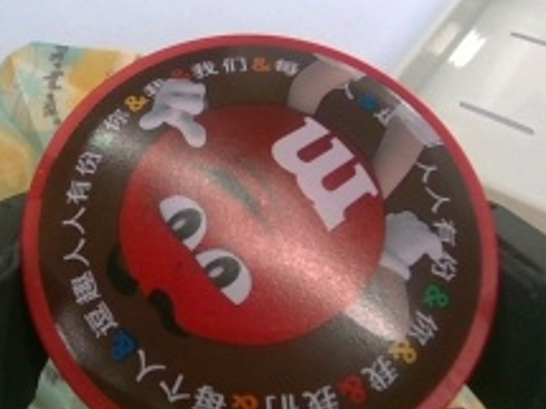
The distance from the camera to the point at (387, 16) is 33.2 cm.
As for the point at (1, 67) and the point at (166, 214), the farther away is the point at (1, 67).
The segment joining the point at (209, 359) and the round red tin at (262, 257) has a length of 1.5 cm.
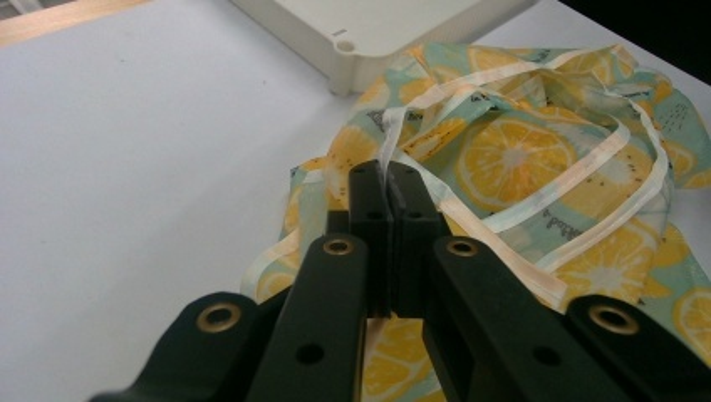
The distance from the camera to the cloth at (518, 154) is 16.3 cm.
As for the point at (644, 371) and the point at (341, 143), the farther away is the point at (341, 143).
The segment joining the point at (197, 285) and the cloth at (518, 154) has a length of 16.9 cm.
